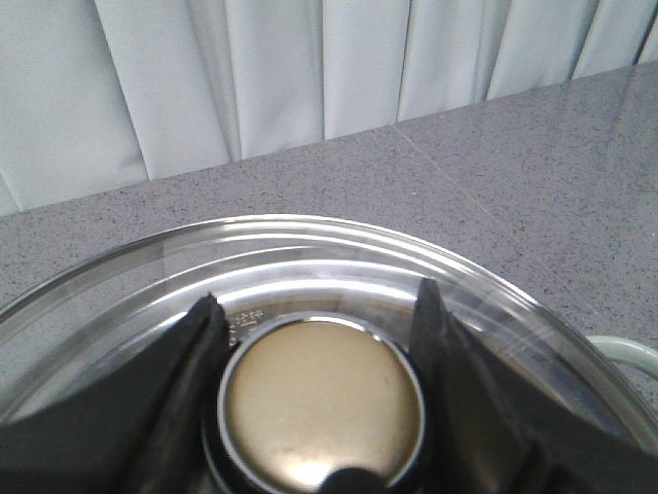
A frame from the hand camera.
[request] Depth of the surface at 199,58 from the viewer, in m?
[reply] Roughly 0.441 meters.
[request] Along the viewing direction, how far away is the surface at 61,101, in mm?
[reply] Around 414 millimeters.
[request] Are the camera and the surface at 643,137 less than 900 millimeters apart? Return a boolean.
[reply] True
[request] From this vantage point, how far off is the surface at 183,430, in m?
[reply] It's about 0.087 meters away.
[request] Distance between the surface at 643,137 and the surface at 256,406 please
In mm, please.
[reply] It comes to 598 millimeters.
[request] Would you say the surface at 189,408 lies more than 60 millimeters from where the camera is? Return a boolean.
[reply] True
